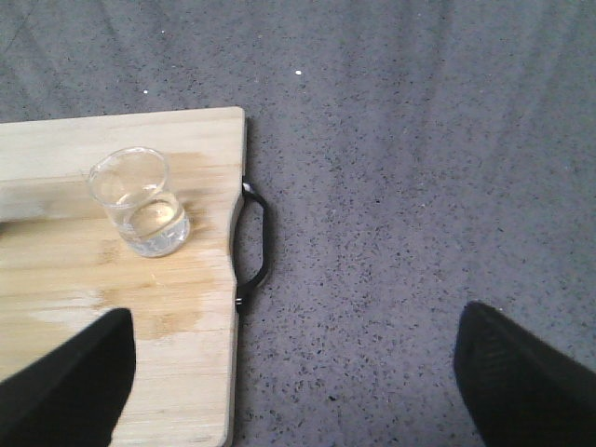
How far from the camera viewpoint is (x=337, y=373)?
0.273 m

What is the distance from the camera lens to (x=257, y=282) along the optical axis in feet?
0.998

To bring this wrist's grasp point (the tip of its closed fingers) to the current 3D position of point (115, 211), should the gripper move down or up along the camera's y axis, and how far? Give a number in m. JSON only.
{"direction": "up", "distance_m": 0.033}

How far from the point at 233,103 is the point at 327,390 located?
28.2 centimetres

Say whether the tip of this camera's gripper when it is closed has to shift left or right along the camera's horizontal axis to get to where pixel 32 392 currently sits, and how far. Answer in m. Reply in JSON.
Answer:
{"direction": "left", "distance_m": 0.045}

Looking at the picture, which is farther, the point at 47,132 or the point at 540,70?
the point at 540,70

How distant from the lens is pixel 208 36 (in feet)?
1.682

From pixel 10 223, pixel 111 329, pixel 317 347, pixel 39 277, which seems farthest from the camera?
pixel 10 223

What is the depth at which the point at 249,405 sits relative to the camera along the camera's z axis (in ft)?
0.867

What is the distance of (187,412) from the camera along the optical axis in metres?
0.249

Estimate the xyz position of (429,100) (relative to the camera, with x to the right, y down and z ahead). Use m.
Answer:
(0.118, -0.105, 0.423)

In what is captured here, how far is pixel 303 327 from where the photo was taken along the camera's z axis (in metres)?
0.292

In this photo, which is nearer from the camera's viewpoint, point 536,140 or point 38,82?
point 536,140

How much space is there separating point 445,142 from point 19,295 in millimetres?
339

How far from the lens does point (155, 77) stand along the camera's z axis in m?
0.471

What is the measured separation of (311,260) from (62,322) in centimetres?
16.4

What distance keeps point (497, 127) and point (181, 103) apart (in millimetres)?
291

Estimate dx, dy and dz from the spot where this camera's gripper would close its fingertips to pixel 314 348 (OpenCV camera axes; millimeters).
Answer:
(7, 52, 166)

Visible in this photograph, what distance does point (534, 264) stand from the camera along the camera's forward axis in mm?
311

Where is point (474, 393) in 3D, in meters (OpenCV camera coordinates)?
(0.038, 0.039, 0.101)

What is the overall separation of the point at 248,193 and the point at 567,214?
0.236 m

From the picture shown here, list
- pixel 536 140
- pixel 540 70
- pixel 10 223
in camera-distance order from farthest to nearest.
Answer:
1. pixel 540 70
2. pixel 536 140
3. pixel 10 223

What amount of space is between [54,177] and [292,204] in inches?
7.53

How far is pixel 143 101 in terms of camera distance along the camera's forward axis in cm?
44.8

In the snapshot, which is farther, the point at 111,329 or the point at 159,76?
the point at 159,76

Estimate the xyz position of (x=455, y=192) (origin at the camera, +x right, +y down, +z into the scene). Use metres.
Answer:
(0.119, -0.017, 0.354)

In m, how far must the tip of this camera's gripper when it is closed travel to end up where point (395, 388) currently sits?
0.173
